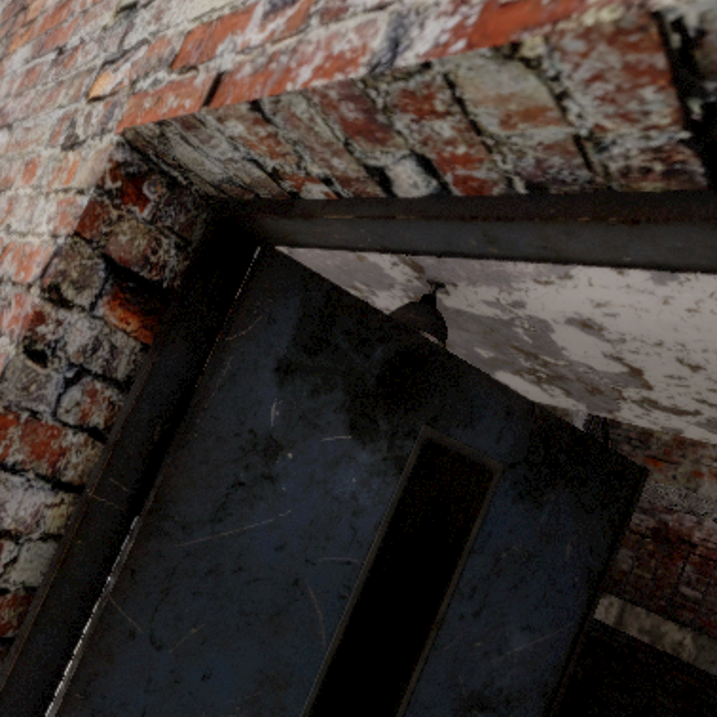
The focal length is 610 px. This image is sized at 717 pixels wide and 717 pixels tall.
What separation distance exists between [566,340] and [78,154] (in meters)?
3.51

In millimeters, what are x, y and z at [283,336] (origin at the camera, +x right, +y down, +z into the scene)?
(-144, -36, 1140)

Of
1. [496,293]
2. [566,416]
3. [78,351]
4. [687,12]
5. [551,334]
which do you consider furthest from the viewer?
[566,416]

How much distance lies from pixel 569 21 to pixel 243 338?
0.75 meters

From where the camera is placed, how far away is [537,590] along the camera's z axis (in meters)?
1.47

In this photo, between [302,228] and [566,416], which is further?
[566,416]

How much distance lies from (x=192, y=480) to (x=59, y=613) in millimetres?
317

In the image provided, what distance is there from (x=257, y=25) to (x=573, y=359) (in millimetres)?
3902

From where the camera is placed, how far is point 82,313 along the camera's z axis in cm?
96

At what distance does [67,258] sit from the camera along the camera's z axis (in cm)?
93

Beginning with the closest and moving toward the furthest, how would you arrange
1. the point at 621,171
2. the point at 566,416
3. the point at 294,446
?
1. the point at 621,171
2. the point at 294,446
3. the point at 566,416

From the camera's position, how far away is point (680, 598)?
26.2ft

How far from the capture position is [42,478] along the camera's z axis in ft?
3.12

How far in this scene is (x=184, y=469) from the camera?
1054 mm

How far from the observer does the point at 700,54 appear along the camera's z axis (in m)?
0.46

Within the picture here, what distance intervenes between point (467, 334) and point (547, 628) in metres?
3.41

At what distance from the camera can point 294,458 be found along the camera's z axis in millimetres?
1156

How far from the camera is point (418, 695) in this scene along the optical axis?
4.30ft

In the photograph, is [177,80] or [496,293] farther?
[496,293]

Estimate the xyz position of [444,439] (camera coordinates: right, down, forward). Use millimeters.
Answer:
(183, 180, 1324)

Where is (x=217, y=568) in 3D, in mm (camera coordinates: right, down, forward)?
(-266, 394, 1086)

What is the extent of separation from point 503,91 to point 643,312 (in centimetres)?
297

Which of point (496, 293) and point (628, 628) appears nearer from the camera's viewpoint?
point (496, 293)
